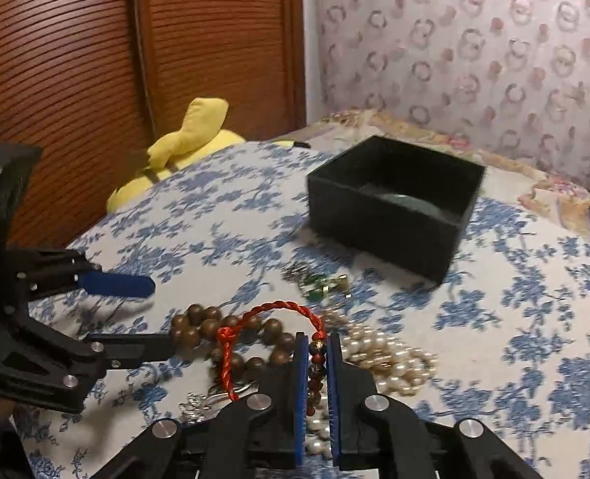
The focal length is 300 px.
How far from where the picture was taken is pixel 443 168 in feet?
0.912

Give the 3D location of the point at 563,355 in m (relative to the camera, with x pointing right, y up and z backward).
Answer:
(0.195, -0.079, -0.144)

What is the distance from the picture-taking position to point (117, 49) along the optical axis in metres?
0.636

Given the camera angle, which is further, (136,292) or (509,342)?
(136,292)

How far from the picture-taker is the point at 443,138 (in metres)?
1.257

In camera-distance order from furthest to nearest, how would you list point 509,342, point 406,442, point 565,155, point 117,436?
point 565,155, point 509,342, point 117,436, point 406,442

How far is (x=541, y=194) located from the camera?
0.867m

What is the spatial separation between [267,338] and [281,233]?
0.116 metres

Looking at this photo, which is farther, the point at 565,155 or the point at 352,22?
the point at 352,22

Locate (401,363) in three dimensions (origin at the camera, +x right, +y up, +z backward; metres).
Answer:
(0.059, -0.068, -0.151)

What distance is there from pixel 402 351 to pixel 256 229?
0.589 ft

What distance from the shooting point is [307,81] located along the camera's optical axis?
7.012 feet

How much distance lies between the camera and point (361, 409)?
7.1cm

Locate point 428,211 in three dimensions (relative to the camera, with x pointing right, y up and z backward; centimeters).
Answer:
(13.4, 3.0, -28.6)

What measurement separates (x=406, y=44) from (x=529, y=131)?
0.991 m

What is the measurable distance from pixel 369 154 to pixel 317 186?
0.109 m

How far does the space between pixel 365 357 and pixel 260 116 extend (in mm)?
1223

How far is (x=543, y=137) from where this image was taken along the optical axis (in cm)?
139.5

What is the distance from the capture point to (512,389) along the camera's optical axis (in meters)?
0.136

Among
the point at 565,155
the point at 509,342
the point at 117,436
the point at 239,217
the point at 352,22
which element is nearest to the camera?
the point at 117,436

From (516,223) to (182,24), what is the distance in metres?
1.015

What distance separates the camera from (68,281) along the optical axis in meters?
0.166

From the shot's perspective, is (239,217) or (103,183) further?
(103,183)
